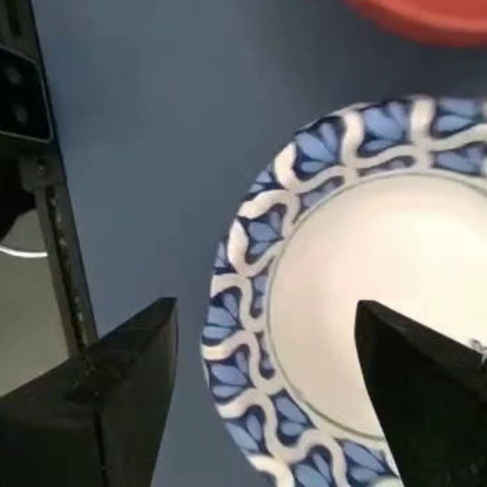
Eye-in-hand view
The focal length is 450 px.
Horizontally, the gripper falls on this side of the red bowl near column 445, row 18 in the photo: left
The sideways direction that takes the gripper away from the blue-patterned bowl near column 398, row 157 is left.
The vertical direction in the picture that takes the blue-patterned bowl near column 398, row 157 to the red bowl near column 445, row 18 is up.
